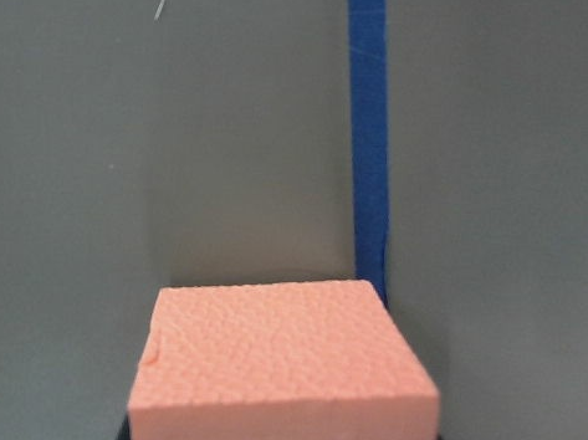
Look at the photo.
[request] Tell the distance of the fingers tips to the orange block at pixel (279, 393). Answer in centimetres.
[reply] 5.5cm
